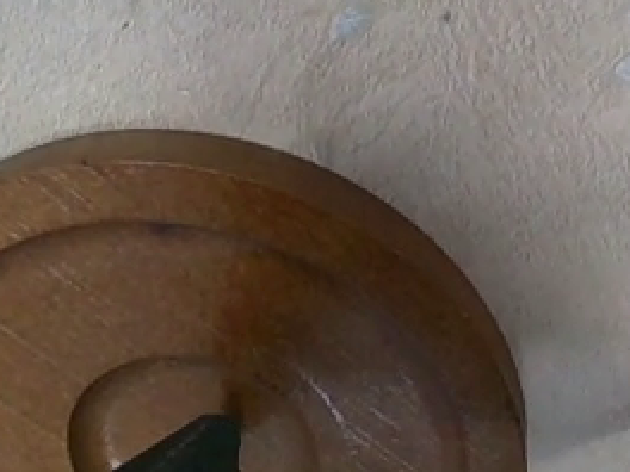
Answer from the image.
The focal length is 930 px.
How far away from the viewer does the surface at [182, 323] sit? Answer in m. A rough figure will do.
about 0.14 meters

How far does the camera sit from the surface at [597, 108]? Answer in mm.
about 126 millimeters

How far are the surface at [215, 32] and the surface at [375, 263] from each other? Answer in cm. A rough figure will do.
about 4 centimeters

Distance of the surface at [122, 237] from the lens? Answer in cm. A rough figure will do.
about 14 centimeters

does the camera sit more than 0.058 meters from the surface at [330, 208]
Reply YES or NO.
YES

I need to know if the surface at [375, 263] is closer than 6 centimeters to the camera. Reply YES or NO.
NO

